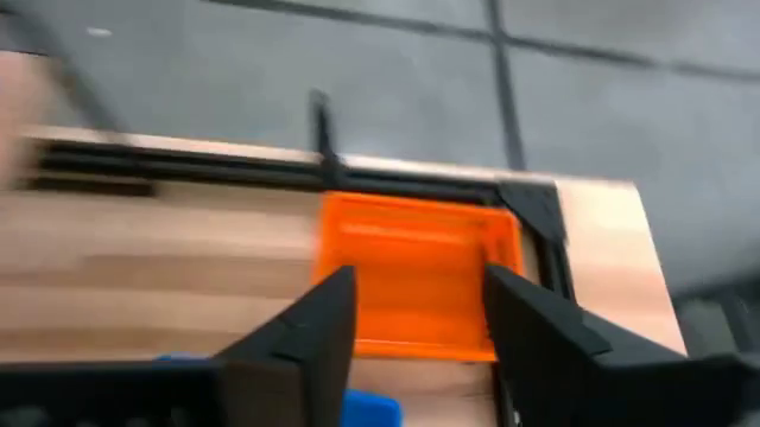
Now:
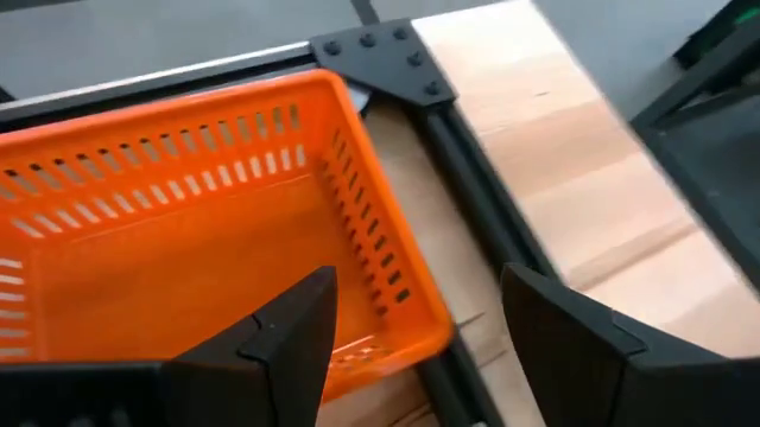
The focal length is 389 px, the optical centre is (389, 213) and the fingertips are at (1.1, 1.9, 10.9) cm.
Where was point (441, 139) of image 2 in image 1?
[549, 260]
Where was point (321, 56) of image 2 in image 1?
[502, 193]
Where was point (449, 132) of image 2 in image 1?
[555, 258]
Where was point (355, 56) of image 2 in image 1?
[520, 198]
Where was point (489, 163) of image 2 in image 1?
[572, 285]
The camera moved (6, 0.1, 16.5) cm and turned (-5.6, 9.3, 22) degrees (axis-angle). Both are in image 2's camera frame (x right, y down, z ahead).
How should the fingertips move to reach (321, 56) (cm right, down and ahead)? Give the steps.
Match in image 1: (502, 193)
Lens distortion: small
Corrected for the turn = (502, 193) rotated by (5.6, -9.3, -22) degrees = (416, 128)
Disparity in x = 416 - 321 = 95 px
Pixels from centre = 416 - 389 = 27 px
Depth = (focal length · move right - pixels from centre · move ahead) / disparity = (389 · 6 - 27 · 16.5) / 95 = (2334 - 445.5) / 95 = 1888.5 / 95 = 19.9 cm
Right of the camera = (x - centre x) · depth / focal length = (321 - 389) · 19.9 / 389 = -3.5 cm
Down from the camera = (y - centre y) · depth / focal length = (56 - 213) · 19.9 / 389 = -8.0 cm
Offset = (right, down, depth) - fingertips = (-3.5, -8.0, 19.9) - (1.1, 1.9, 10.9) = (-4.6, -9.9, 9.0) cm
Is that point where the fingertips would close? no
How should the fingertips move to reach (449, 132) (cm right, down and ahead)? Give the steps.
Match in image 1: (555, 258)
Lens distortion: small
Corrected for the turn = (555, 258) rotated by (5.6, -9.3, -22) degrees = (483, 169)
Disparity in y = 169 - 132 = 37 px
Pixels from centre = 169 - 213 = -44 px
Depth = (focal length · move down - pixels from centre · move ahead) / disparity = (389 · 0.1 - (-44) · 16.5) / 37 = (38.9 - (-726)) / 37 = 764.9 / 37 = 20.7 cm
Right of the camera = (x - centre x) · depth / focal length = (449 - 389) · 20.7 / 389 = 3.2 cm
Down from the camera = (y - centre y) · depth / focal length = (132 - 213) · 20.7 / 389 = -4.3 cm
Offset = (right, down, depth) - fingertips = (3.2, -4.3, 20.7) - (1.1, 1.9, 10.9) = (2.1, -6.2, 9.8) cm
Is that point where the fingertips would close? no
